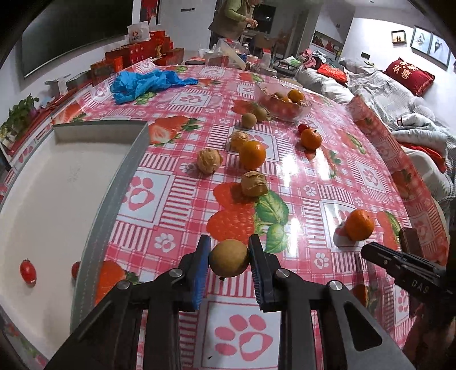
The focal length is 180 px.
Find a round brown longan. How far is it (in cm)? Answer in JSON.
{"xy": [229, 258], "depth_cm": 10.4}
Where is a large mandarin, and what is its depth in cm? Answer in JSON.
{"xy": [252, 154], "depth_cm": 19.9}
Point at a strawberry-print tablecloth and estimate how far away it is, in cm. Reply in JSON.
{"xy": [299, 171], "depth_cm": 23.5}
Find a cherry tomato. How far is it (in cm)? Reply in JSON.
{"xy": [303, 127], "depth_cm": 28.8}
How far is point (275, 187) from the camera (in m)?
0.208
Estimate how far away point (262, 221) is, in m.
0.178
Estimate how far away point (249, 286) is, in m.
0.137
